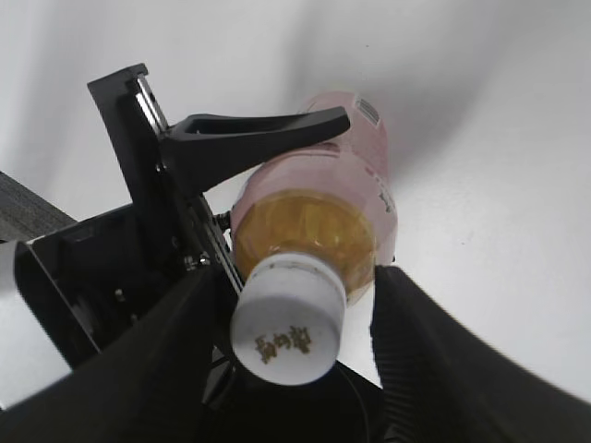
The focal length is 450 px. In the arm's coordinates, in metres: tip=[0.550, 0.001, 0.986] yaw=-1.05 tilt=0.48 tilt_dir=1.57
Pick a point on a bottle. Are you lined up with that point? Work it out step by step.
Bottle: pixel (319, 209)
Where the gripper would land: (293, 299)
Offset right in the image ≈ -0.001 m
Offset up in the image ≈ 0.021 m
Image right, in the arm's axes = (cos(yaw), sin(yaw)) = (cos(-1.05), sin(-1.05)) = (0.498, -0.867)
Image up, in the arm's axes = (-sin(yaw), cos(yaw)) = (0.867, 0.498)
Move = offset right × image right + offset up × image up = -0.001 × (0.498, -0.867) + 0.021 × (0.867, 0.498) = (0.018, 0.011) m
Target = tip + move = (0.550, 0.001) + (0.018, 0.011) = (0.568, 0.012) m
Distance to move = √(0.018² + 0.011²) = 0.021 m
Lined up (within 0.02 m)? 0.021 ≥ 0.02, so no
